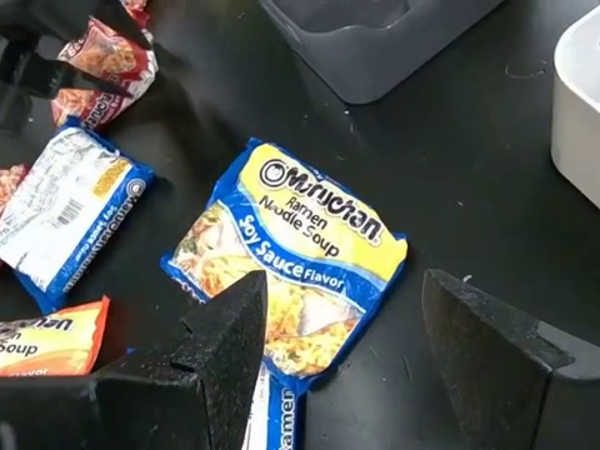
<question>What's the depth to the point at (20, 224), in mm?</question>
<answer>337 millimeters.</answer>
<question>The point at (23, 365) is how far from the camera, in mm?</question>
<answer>290 millimeters.</answer>
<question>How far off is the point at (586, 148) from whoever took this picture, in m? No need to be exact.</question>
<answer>0.18 meters.</answer>
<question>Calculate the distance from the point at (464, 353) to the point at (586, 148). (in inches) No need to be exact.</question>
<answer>6 inches.</answer>
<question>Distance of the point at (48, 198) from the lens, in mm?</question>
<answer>342 millimeters.</answer>
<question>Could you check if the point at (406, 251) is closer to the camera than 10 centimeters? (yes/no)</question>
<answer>No.</answer>
